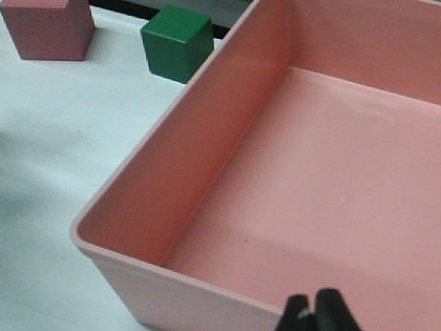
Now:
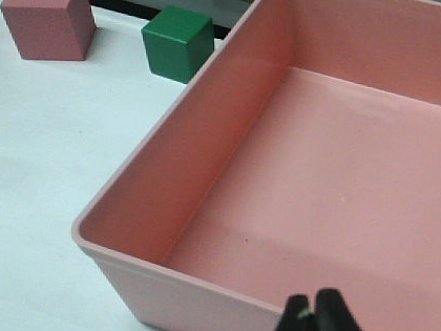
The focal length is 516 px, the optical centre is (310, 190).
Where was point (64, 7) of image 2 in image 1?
[63, 7]
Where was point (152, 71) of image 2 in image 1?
[151, 71]
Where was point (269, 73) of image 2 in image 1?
[268, 72]
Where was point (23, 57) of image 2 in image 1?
[22, 57]
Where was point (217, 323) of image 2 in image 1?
[216, 323]
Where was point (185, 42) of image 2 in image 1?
[184, 42]
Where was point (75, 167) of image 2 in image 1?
[74, 167]
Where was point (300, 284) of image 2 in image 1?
[300, 284]
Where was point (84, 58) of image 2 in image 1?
[83, 58]
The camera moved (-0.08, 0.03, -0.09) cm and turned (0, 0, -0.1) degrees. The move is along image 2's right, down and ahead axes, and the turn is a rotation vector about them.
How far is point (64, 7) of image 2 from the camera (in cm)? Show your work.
In image 1: (63, 7)
Lens distortion: small
With the camera's turn undone = (63, 7) rotated by (0, 0, 0.1) degrees = (63, 7)
Parallax in x = 63 - 64 = -1 px, too small to triangulate
Depth by eye: about 47.8 cm
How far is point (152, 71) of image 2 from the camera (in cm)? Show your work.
In image 1: (151, 71)
Lens distortion: small
With the camera's turn undone = (151, 71) rotated by (0, 0, 0.1) degrees = (151, 71)
Parallax in x = 151 - 152 = -1 px, too small to triangulate
Depth by eye: about 51.8 cm
